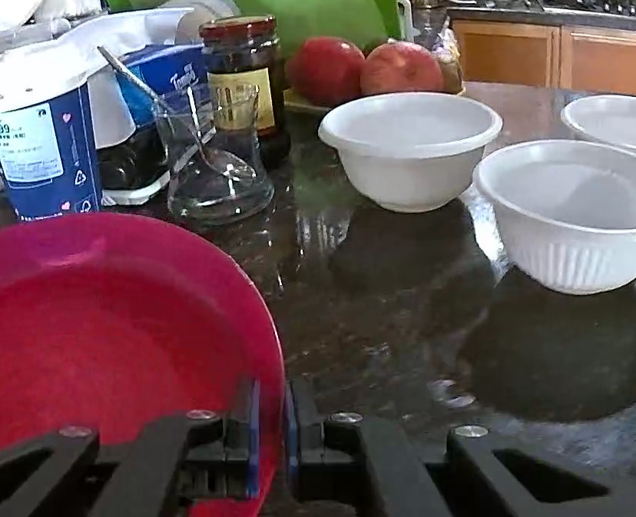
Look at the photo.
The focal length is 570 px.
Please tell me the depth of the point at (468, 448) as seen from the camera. about 8.3 cm
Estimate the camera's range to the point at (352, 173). about 39.0 cm
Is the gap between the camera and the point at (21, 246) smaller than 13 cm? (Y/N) N
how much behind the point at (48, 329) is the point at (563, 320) about 10.2 cm
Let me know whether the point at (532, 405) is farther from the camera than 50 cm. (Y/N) N
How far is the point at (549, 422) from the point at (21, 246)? about 23.0 cm
